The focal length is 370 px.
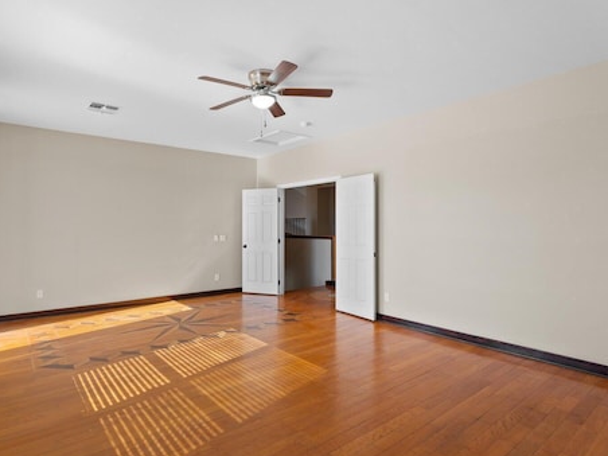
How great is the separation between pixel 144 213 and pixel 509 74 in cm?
545

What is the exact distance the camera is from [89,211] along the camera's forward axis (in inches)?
217

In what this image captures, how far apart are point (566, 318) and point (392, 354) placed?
5.44 ft

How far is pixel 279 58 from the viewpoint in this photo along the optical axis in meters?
3.17

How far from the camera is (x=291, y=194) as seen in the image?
9878 mm

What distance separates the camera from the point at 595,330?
3570 mm

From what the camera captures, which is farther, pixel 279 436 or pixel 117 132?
pixel 117 132

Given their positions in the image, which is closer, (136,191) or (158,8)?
(158,8)

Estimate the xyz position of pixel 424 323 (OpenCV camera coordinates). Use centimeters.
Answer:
(151, 121, 484)

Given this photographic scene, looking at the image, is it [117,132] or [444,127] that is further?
[117,132]

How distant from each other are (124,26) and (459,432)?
145 inches

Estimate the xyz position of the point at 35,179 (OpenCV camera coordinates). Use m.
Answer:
(-3.95, -0.71, 5.04)

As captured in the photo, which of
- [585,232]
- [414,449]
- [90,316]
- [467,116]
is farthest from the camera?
[90,316]

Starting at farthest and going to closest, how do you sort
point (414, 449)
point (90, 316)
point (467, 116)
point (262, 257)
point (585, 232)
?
1. point (262, 257)
2. point (90, 316)
3. point (467, 116)
4. point (585, 232)
5. point (414, 449)

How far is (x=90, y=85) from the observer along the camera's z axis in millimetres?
3621

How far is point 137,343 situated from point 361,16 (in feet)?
12.9

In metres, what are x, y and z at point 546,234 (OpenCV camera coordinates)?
(2.37, 0.06, 3.83)

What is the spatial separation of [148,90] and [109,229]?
2.84 meters

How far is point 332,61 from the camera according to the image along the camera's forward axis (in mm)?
3301

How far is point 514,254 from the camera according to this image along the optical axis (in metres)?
4.05

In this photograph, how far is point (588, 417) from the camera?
278 cm

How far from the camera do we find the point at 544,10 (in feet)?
8.67

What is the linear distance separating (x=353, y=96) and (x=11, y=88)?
372cm
